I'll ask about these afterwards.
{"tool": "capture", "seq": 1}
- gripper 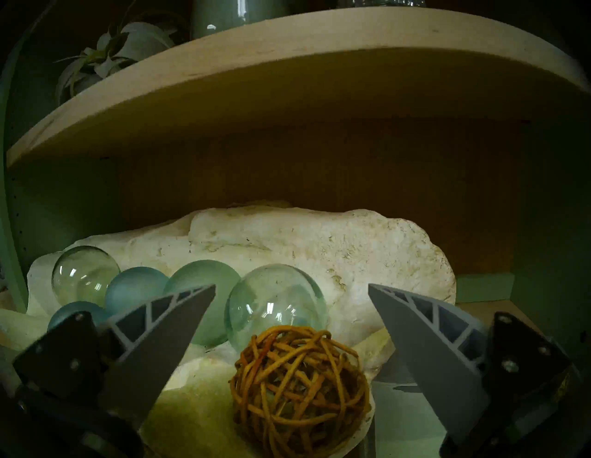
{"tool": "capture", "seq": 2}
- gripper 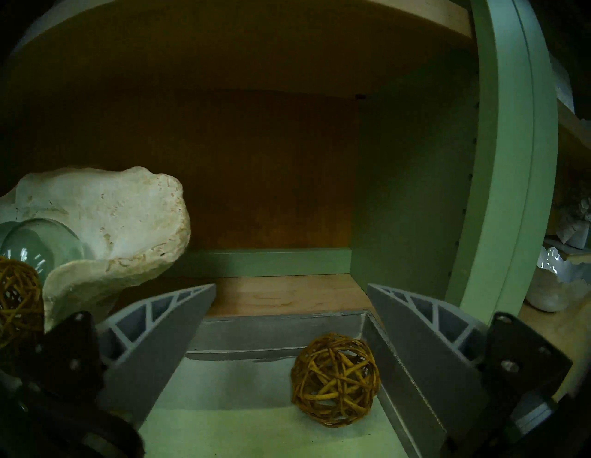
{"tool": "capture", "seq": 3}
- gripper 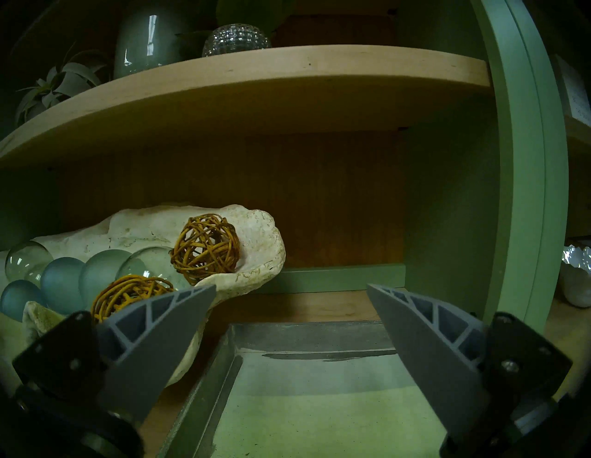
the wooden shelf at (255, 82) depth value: 18.7 cm
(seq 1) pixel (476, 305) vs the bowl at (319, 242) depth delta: 11.7 cm
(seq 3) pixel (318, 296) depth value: 47.3 cm
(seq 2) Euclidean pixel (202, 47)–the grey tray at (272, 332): 31.3 cm
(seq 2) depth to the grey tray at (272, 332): 25.2 cm
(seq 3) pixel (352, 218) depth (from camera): 47.9 cm
